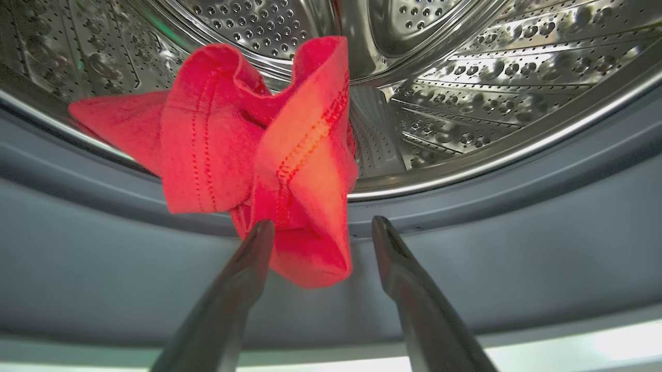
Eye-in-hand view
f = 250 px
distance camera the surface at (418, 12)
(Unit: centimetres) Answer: 30.5 centimetres.
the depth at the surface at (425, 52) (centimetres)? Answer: 32.2 centimetres.
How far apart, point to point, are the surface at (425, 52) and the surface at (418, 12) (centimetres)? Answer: 4.8 centimetres.
